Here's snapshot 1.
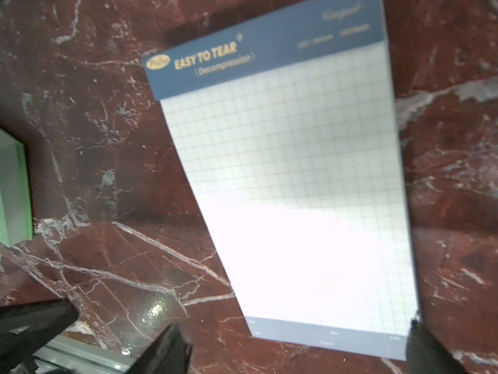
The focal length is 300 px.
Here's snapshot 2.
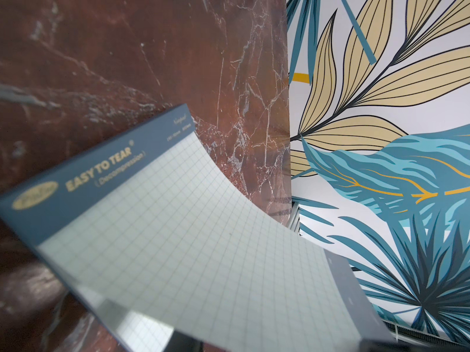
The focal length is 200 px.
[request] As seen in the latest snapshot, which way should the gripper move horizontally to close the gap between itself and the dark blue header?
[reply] Left
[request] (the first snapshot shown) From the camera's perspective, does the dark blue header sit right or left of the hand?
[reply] Right
